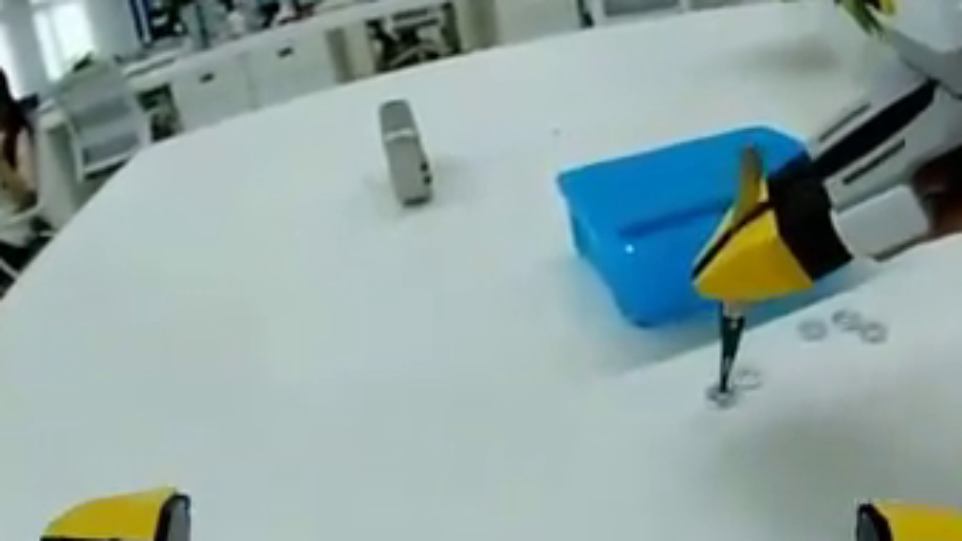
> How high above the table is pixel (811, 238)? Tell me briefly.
Its height is 0.099 m.
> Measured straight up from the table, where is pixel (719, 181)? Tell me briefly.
It's 0.020 m up.
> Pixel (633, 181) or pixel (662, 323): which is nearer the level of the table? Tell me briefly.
Pixel (662, 323) is lower.
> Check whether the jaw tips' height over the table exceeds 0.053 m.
yes
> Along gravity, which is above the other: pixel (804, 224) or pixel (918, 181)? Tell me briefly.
It's pixel (918, 181).
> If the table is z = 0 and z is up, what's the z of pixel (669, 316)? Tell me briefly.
Its height is 0.000 m.
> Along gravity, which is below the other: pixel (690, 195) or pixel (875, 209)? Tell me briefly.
It's pixel (690, 195).
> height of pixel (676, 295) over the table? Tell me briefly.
It's 0.017 m up.
